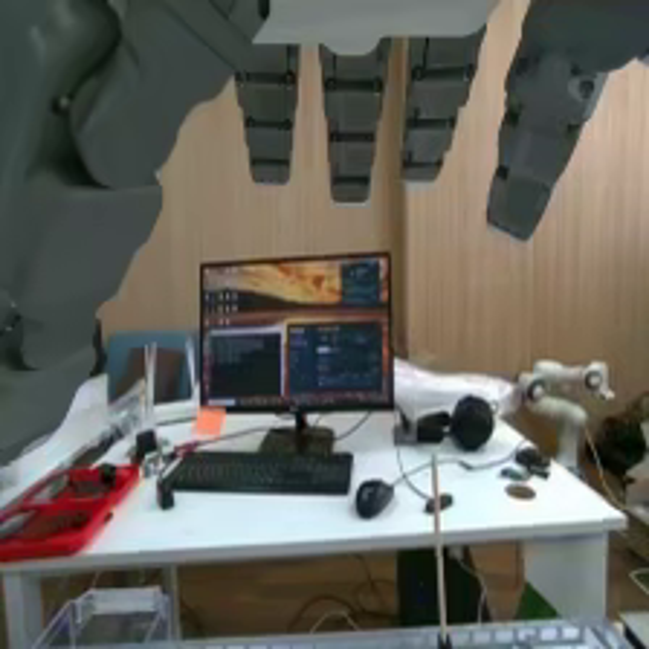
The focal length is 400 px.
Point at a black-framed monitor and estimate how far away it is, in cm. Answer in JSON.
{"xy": [296, 409], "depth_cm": 105.4}
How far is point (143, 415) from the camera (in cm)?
115.1
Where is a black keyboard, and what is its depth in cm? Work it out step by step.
Pixel: (262, 473)
Opposite edges: (172, 473), (349, 473)
Span in the image = 349 - 172 = 177 px
Real span ≈ 41.7 cm
Depth = focal length · real span / span in the image = 400 · 41.7 / 177 = 94.2 cm
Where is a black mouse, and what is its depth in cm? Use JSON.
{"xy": [372, 499], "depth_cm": 77.0}
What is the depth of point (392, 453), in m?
1.02
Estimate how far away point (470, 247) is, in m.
2.47
